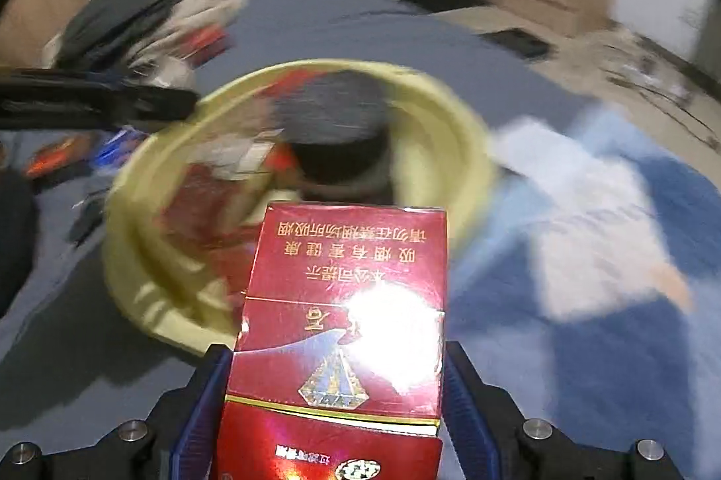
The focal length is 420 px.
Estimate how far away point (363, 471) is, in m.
0.09
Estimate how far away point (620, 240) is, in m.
0.26
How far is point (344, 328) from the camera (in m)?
0.10
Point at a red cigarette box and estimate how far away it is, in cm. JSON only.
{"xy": [339, 361], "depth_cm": 9.8}
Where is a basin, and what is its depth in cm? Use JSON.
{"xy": [460, 163], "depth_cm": 29.5}
